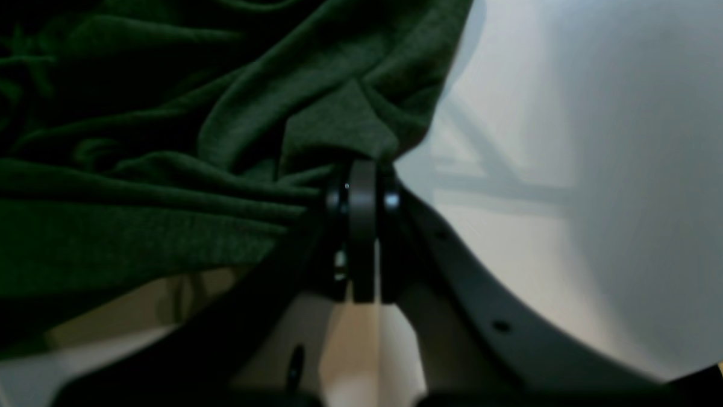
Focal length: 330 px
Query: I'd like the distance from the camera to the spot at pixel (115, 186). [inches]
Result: Maybe 5.3 in.
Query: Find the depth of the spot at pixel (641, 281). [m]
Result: About 0.121 m.
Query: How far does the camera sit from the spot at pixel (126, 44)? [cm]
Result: The spot at pixel (126, 44) sits about 14.0 cm away.
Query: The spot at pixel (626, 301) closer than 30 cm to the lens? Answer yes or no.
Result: yes
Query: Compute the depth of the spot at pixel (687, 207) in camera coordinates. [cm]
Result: The camera is 11.7 cm from the spot at pixel (687, 207).
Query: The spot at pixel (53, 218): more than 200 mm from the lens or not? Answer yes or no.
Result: no
